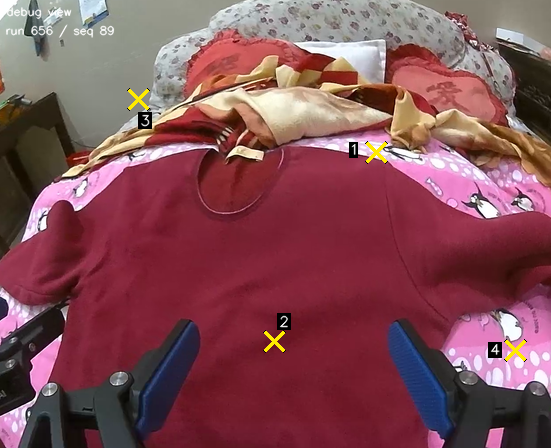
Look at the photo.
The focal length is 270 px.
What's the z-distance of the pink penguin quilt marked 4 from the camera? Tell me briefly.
Somewhere near 15.9 centimeters.
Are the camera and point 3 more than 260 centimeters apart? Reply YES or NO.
NO
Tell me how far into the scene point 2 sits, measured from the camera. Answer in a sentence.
It's about 19.1 centimeters away.
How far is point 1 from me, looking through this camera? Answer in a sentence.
The depth is 30.1 centimeters.
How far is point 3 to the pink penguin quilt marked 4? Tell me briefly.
Roughly 162.5 centimeters.
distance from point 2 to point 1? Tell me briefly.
~23.8 centimeters
